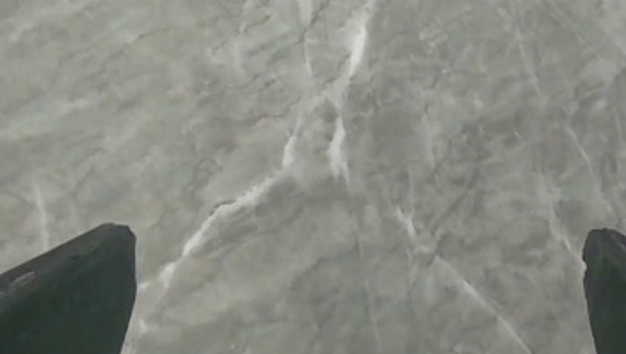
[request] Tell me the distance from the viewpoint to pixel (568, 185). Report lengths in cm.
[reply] ~24.3 centimeters
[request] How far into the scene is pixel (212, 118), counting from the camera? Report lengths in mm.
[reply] ~261 millimeters
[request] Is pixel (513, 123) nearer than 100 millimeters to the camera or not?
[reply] no
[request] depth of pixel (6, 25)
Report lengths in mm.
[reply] ~281 millimeters
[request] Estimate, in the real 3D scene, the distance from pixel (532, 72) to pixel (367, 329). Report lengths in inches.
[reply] ~4.2 inches
